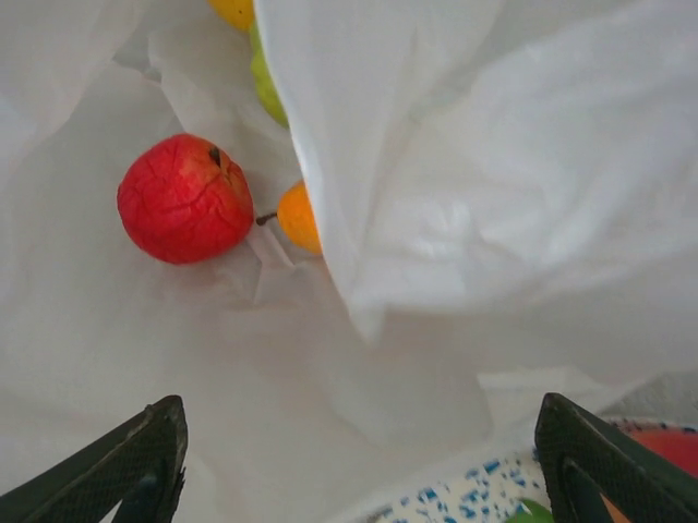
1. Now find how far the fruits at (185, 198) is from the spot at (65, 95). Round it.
roughly 0.20 metres
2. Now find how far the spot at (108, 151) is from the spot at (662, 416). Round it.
roughly 0.34 metres
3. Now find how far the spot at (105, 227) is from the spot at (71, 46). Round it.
roughly 0.16 metres
